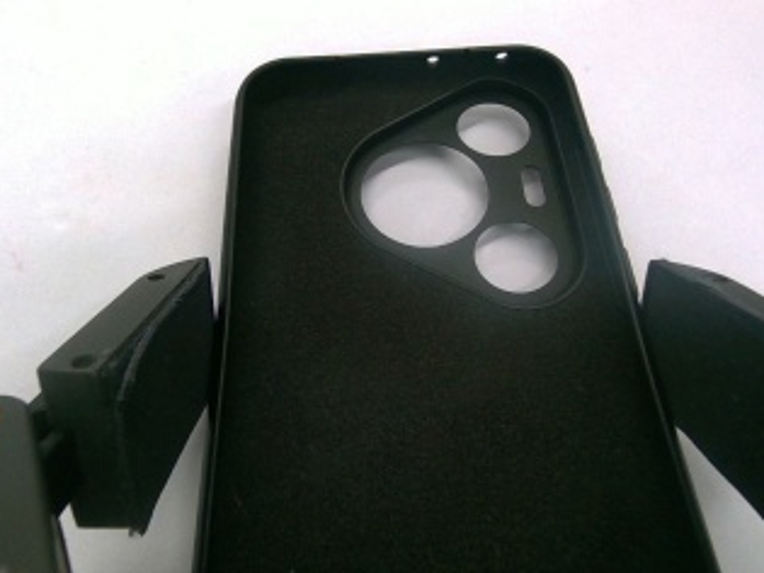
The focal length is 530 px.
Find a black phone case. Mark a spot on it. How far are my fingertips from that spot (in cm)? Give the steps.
Where the fingertips would meet: at (417, 291), depth ≈ 11.2 cm
Black phone case: at (445, 433), depth ≈ 8.6 cm
Forward = object depth - fingertip depth = 8.6 - 11.2 = -2.6 cm
Right of the fingertips ≈ 0.2 cm
Down from the fingertips ≈ 2.3 cm
Straight-line distance = √(forward² + right² + down²) = √((-2.6)² + 0.2² + 2.3²) = 3.5 cm
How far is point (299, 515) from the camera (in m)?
0.080
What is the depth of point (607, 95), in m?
0.140
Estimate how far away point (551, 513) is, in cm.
7.9
